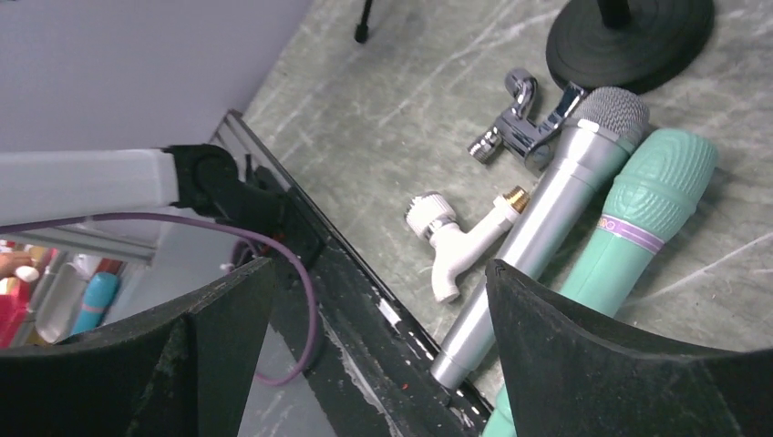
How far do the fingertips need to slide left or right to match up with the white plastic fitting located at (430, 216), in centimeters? right by 3.5 centimeters
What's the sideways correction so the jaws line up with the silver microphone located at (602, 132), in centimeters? right by 13.6 centimeters
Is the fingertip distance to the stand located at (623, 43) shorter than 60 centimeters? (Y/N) Y
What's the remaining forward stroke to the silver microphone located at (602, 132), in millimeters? ~118 millimeters
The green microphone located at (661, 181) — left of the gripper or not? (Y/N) N
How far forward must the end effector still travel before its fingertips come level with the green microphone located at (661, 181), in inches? ~3.0 inches
